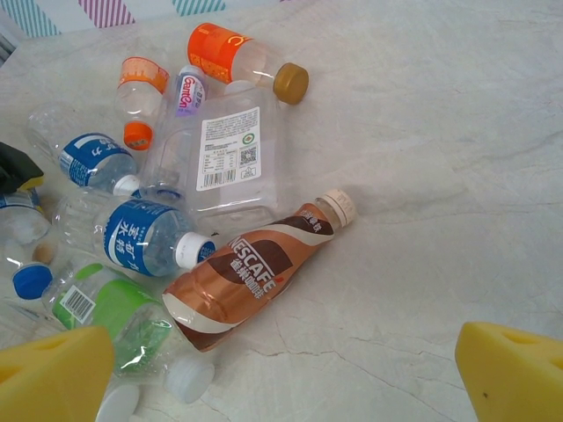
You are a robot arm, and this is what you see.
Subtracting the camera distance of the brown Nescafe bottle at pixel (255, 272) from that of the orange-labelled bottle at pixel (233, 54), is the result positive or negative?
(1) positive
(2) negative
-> 1
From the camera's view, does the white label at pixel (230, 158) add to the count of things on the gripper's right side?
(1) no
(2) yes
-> 1
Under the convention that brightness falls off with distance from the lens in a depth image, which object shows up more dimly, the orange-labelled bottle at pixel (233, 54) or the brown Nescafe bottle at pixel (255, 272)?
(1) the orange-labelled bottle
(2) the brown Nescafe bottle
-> 1
